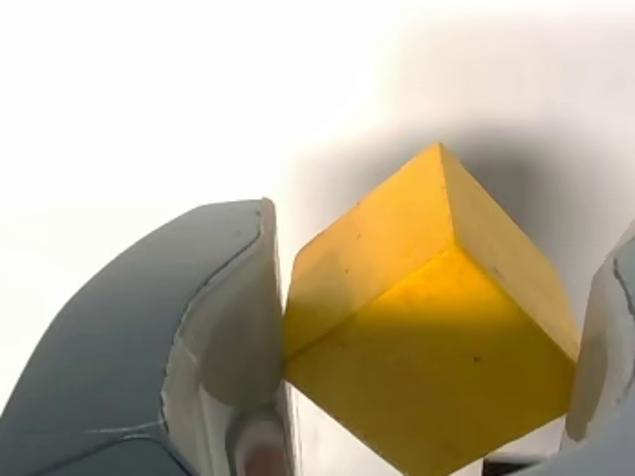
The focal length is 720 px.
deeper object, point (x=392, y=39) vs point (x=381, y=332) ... point (x=392, y=39)
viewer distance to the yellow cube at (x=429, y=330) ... 11.4 cm
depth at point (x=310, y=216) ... 27.1 cm
